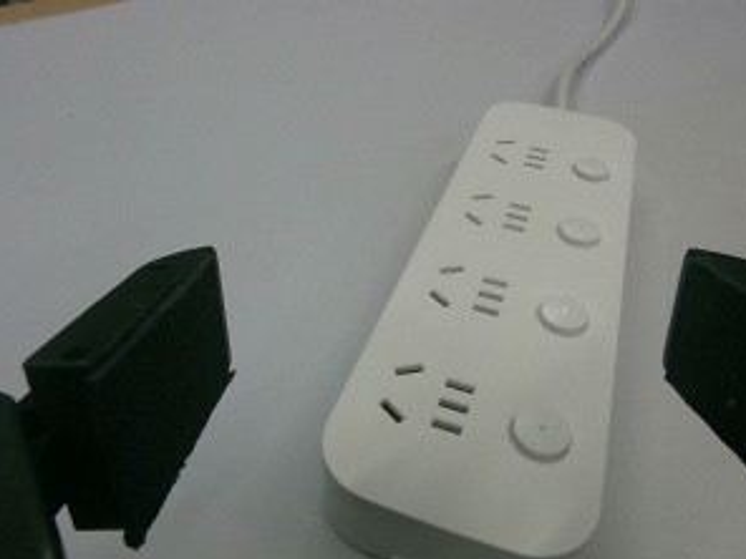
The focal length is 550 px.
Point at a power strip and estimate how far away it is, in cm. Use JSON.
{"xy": [464, 434], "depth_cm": 14.1}
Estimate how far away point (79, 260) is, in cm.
22.2
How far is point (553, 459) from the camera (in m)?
0.136
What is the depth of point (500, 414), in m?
0.145
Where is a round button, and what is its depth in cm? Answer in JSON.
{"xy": [540, 429], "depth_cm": 14.0}
